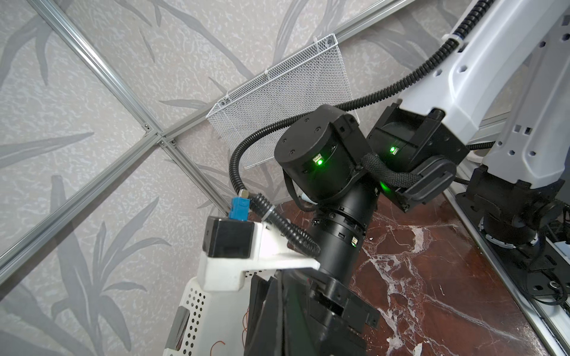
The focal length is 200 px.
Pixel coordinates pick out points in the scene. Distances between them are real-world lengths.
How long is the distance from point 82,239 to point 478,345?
0.761 meters

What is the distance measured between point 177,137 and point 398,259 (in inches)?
28.70

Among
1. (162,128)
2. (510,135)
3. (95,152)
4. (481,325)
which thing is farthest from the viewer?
(162,128)

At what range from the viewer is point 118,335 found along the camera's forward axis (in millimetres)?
457

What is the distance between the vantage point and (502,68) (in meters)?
0.172

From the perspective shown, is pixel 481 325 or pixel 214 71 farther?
pixel 214 71

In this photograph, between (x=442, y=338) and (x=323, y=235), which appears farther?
(x=442, y=338)

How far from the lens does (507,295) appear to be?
1.018 feet

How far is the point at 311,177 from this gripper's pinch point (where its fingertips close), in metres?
0.094

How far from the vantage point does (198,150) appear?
72.1cm

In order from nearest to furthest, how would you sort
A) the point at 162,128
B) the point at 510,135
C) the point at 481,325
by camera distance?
1. the point at 510,135
2. the point at 481,325
3. the point at 162,128

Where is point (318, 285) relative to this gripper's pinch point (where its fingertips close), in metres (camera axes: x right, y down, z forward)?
(0.026, 0.028, 0.059)

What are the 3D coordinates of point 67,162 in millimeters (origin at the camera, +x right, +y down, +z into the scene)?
(-501, -31, 460)

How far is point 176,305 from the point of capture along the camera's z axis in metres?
0.591

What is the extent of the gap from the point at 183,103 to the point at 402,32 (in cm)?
61.5

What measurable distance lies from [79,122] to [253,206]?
0.616m

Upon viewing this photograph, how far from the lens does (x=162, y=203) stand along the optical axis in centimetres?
64.5

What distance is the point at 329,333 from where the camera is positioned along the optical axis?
0.126 m

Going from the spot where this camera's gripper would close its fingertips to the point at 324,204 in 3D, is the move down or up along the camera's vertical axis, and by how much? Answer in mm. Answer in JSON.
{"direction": "up", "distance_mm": 25}

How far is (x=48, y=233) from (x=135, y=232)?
0.600 ft

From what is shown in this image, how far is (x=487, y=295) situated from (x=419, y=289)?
0.303ft

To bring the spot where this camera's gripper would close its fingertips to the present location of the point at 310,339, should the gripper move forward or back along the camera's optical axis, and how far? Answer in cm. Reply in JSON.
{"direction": "back", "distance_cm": 3.4}

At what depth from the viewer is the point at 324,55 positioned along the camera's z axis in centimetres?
46.9

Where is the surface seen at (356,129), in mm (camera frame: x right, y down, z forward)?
(62, -38, 171)

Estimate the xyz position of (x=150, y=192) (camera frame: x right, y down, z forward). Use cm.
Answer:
(-41.5, 4.5, 61.7)

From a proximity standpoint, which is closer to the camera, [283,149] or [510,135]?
[283,149]

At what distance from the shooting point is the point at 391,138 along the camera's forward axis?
0.679 ft
